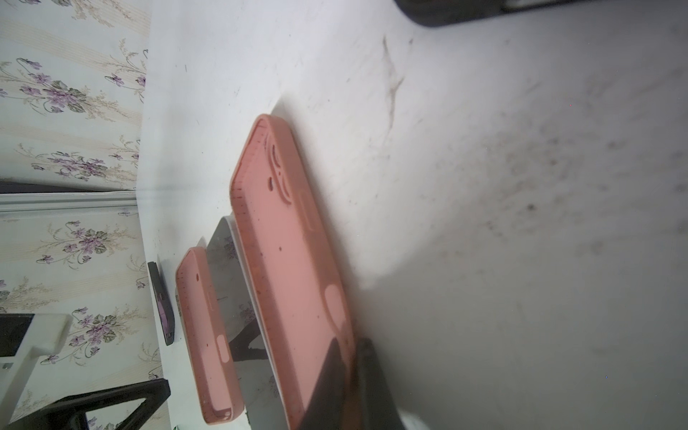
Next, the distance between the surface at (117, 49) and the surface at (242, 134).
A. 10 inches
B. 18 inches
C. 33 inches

B

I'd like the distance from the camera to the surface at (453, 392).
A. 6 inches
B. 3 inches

B

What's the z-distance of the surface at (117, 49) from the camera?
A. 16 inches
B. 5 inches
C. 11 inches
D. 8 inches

A

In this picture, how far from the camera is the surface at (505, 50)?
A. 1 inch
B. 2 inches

B

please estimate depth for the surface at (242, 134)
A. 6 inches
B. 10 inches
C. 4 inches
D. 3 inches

A

